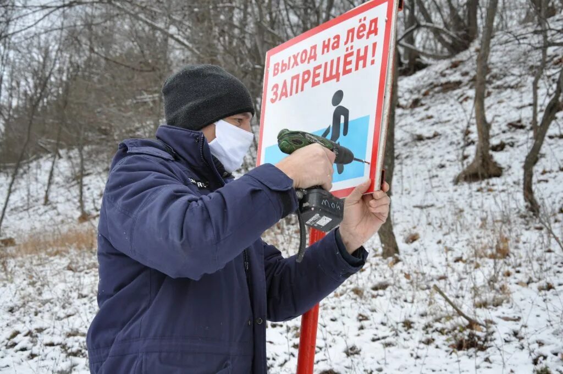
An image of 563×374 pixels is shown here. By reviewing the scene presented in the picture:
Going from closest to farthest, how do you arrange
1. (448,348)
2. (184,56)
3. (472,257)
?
(448,348), (472,257), (184,56)

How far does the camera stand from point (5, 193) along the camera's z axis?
69.6 feet

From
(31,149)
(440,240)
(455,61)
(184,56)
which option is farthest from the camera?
(31,149)

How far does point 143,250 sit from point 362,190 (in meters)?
0.98

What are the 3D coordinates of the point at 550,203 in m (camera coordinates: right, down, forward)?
(4.30, 0.27, 6.79)

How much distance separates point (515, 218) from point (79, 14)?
1098 cm

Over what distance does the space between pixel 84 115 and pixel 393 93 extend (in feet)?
42.6

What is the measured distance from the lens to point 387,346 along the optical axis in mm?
3848

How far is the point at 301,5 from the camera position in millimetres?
8445

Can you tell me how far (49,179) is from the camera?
60.4 ft

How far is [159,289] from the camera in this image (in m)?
1.36

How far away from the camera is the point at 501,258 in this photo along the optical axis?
5.09 meters

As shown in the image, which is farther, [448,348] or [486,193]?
[486,193]

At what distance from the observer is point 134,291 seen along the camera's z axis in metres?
1.36

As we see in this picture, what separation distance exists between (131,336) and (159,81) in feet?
29.7

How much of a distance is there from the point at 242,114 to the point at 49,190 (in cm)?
2098

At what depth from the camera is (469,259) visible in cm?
523

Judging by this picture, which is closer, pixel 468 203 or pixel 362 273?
pixel 362 273

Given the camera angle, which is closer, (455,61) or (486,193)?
(486,193)

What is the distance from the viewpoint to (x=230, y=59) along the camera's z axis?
8664 mm

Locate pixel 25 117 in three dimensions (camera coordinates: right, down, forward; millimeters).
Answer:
(-12204, -3317, 20188)

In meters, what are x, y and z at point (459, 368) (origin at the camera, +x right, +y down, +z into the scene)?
(1.38, 1.41, 3.29)

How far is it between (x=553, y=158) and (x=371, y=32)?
26.9 feet
